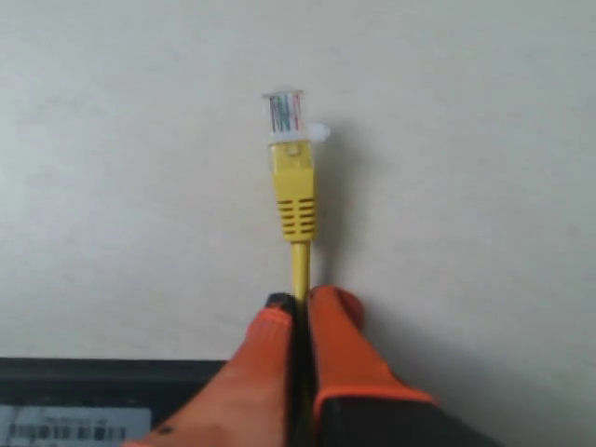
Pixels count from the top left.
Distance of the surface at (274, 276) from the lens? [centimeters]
Somewhere near 13.0 centimeters.

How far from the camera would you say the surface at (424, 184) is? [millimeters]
It's 131 millimeters away.

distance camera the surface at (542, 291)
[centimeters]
Depth: 12.6 centimeters.

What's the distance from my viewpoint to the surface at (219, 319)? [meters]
0.129 meters or so.

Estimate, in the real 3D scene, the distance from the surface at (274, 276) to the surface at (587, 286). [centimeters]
My estimate is 8.5 centimeters.

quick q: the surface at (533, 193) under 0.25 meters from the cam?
yes

